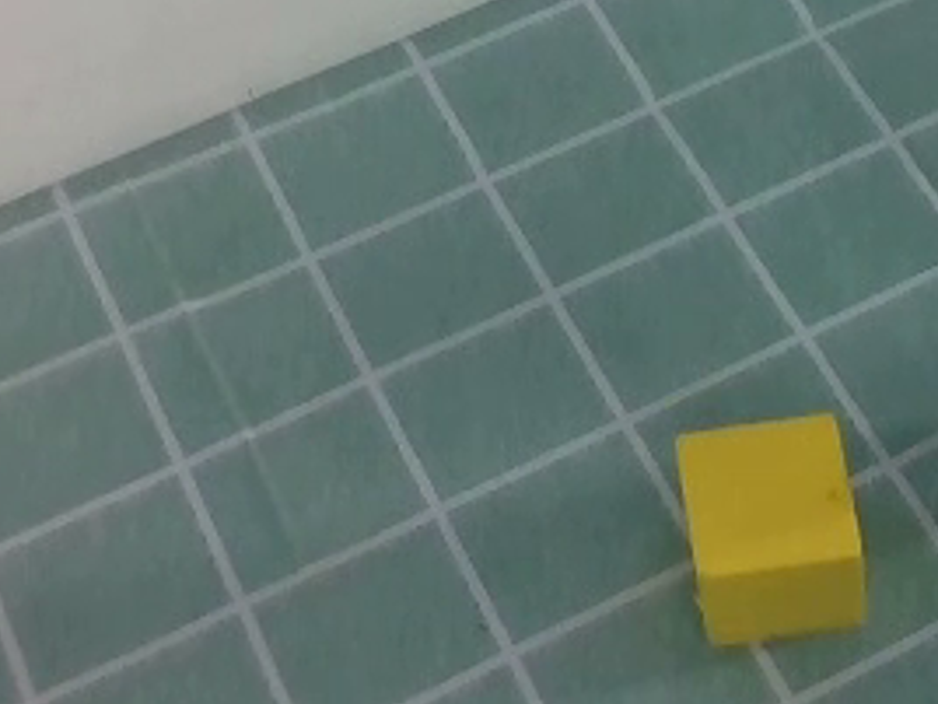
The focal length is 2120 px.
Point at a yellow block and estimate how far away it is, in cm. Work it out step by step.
Position in the image: (764, 485)
Edge pixels: (758, 426), (788, 631)
Apparent size = sqrt((788 - 758)^2 + (631 - 426)^2) = 207 px
Actual size: about 4.6 cm
Distance = focal length * actual size / apparent size = 2120 * 4.6 / 207 = 47.1 cm
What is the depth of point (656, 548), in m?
0.494
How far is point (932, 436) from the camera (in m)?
0.508
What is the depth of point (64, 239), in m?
0.552
